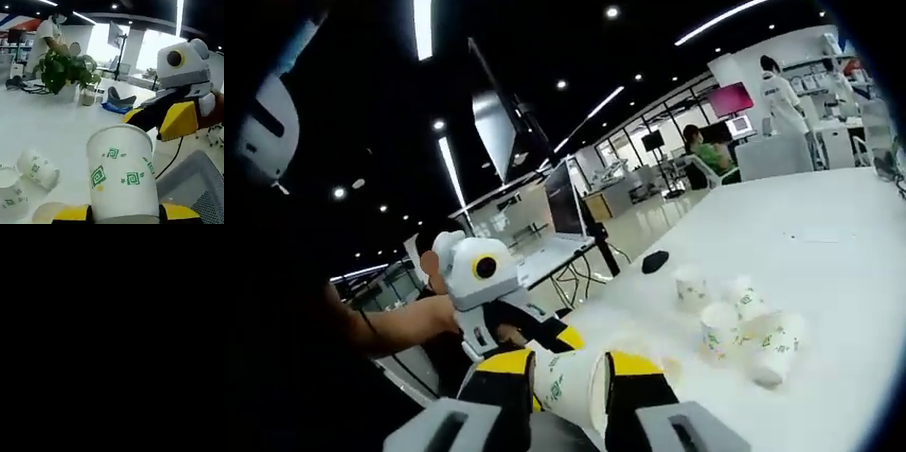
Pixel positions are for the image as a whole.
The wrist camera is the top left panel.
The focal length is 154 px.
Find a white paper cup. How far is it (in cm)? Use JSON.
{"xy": [121, 178], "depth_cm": 10.2}
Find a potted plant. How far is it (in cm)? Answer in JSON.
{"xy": [63, 73], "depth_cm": 69.6}
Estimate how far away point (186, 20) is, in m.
3.396
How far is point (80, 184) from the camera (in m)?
0.343
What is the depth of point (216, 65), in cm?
448.0
